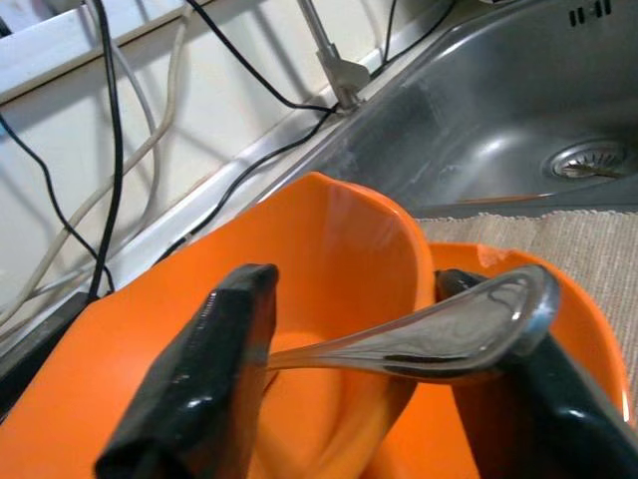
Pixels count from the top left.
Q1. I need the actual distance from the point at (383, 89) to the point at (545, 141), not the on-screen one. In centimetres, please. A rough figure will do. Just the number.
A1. 26

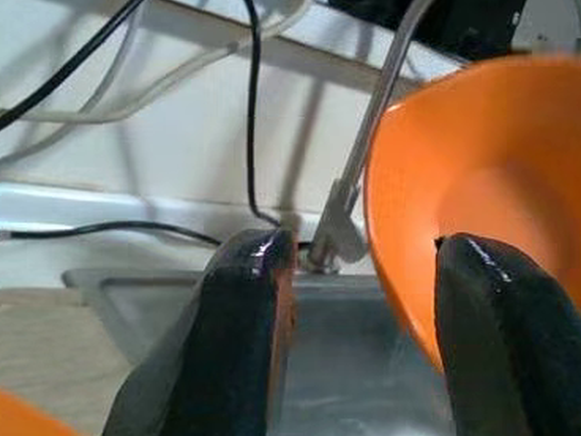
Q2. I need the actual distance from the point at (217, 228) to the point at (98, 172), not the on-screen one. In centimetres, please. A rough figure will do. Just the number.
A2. 12

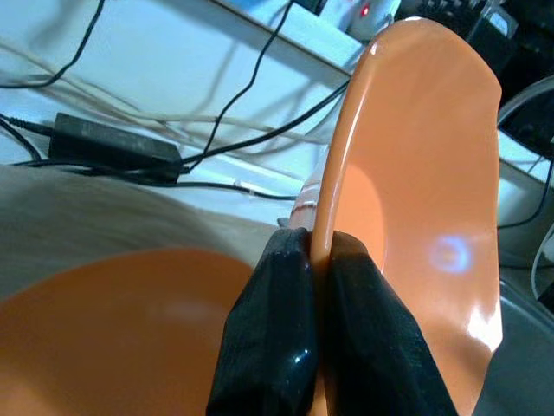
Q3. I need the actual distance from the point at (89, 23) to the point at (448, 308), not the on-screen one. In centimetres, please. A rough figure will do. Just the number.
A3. 42

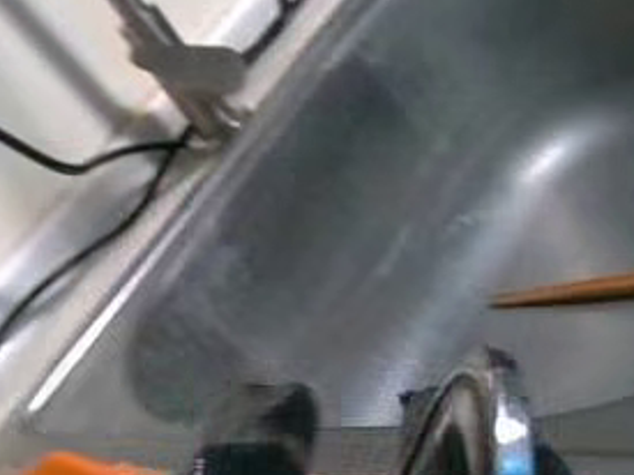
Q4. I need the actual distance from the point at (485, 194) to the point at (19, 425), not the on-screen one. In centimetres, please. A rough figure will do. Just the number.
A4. 36

